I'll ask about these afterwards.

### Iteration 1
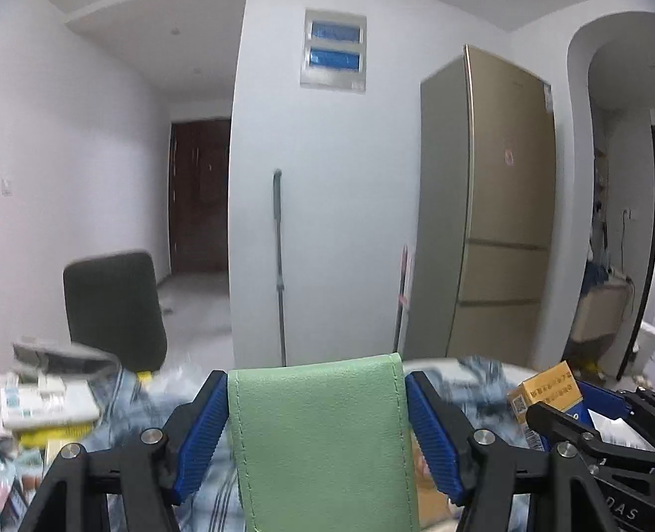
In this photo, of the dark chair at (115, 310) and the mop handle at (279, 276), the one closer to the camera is the dark chair.

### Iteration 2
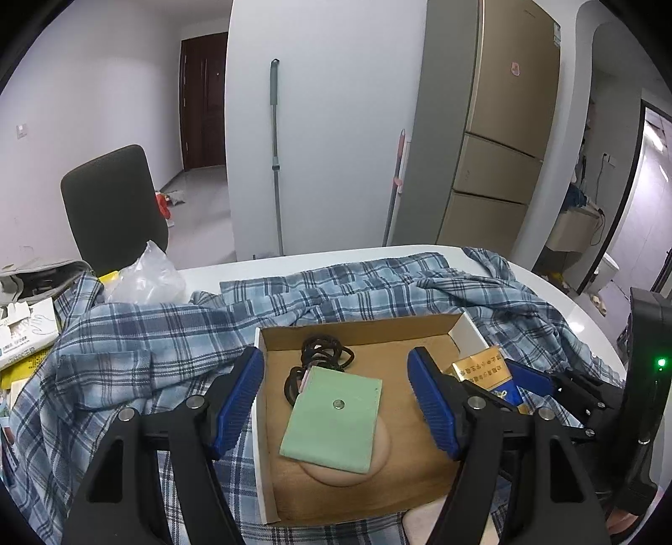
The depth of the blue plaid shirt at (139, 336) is 20 centimetres.
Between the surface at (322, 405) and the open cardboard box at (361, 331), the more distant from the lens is the open cardboard box at (361, 331).
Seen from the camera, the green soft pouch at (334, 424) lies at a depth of 19 centimetres.

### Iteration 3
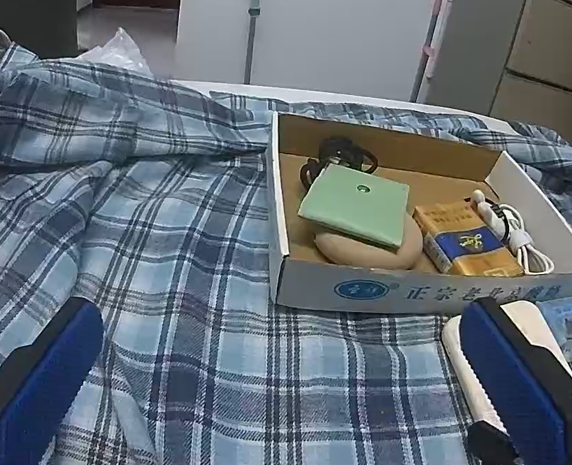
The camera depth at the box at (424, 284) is 24 centimetres.
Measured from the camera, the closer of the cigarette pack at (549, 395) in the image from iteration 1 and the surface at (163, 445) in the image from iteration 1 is the surface at (163, 445) in the image from iteration 1.
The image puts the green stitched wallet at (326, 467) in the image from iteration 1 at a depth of 9 centimetres.
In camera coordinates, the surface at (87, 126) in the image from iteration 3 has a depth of 29 centimetres.
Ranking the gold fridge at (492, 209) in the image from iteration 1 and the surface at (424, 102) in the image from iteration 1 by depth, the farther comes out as the surface at (424, 102) in the image from iteration 1.
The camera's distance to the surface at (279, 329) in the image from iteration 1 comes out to 153 centimetres.
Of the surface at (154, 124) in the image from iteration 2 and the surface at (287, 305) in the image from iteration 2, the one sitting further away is the surface at (154, 124) in the image from iteration 2.
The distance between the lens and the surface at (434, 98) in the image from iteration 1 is 124 centimetres.
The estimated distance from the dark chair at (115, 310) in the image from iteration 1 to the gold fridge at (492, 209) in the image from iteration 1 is 142 centimetres.
